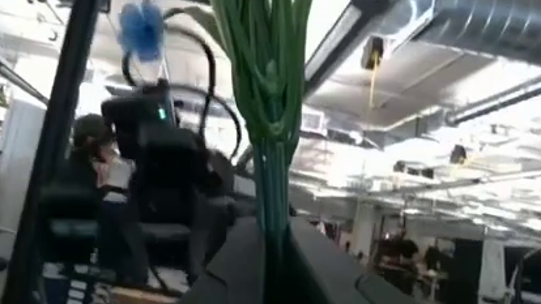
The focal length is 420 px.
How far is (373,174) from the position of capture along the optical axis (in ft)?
18.283

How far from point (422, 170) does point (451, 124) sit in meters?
0.780

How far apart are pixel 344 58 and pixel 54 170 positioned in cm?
235.1

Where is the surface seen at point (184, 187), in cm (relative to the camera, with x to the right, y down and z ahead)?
(-7.4, 3.0, 35.9)

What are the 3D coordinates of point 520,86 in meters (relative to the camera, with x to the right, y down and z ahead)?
(2.291, -0.596, 4.168)

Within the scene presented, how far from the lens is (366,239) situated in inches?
213.58

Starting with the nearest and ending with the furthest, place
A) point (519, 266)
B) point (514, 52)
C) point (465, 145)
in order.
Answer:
point (514, 52) → point (519, 266) → point (465, 145)

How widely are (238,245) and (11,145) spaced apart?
4.607 m

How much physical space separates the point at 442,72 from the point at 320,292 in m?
4.674

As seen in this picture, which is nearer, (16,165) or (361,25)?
(361,25)

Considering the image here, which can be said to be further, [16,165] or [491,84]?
[491,84]

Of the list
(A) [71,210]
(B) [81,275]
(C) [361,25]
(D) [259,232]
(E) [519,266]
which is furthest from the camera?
(E) [519,266]

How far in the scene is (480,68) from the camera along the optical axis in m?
4.160

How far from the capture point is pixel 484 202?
5.385m

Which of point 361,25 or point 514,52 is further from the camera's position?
point 514,52

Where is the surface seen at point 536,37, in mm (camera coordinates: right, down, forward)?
(1738, -752, 3000)

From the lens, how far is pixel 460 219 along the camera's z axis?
210.96 inches

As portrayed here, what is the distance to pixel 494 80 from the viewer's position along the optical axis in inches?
169.35

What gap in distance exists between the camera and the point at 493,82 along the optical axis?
4.333 meters

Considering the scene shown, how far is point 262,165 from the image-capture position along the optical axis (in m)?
0.096

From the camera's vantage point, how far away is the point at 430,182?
18.194 ft

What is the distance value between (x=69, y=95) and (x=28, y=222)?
0.203 meters

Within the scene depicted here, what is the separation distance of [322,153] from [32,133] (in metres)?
3.426
